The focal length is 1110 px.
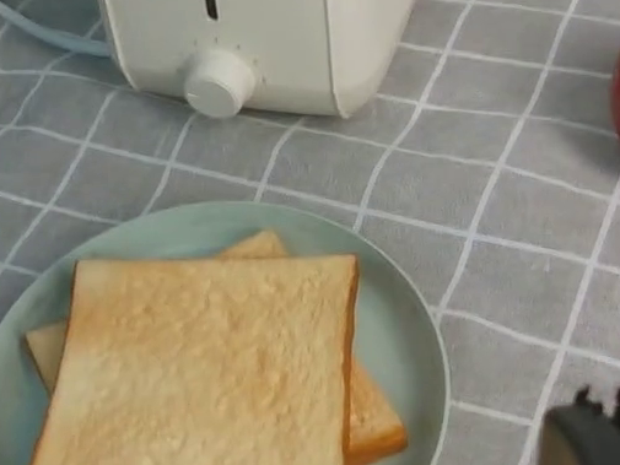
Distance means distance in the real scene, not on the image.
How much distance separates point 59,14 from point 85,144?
0.11m

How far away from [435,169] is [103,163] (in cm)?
15.7

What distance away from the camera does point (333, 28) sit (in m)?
0.47

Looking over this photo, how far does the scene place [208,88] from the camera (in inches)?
19.22

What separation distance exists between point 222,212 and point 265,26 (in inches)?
3.24

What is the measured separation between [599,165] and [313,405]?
18.3 centimetres

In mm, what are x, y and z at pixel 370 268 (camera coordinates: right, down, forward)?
(24, 14, 457)

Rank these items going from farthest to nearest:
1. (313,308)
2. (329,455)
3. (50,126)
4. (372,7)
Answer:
(50,126) > (372,7) > (313,308) > (329,455)

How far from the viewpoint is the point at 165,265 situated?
442 mm

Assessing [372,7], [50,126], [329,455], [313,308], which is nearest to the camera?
[329,455]

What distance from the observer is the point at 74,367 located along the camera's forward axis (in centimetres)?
41.4

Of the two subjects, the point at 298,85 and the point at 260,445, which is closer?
the point at 260,445

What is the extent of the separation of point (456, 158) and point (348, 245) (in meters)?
0.07

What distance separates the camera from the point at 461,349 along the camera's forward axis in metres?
0.44

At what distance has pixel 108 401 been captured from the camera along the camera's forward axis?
0.40 m

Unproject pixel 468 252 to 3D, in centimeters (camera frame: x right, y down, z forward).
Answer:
(6.5, 0.8, 47.1)

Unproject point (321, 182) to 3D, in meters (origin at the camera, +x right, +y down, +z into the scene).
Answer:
(0.005, -0.023, 0.502)

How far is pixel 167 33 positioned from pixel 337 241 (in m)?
0.12

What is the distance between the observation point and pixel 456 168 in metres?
0.50

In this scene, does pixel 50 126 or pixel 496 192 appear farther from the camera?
pixel 50 126

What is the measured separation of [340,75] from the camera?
48.5cm

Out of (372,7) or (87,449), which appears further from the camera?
(372,7)

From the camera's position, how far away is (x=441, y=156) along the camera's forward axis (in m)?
0.51
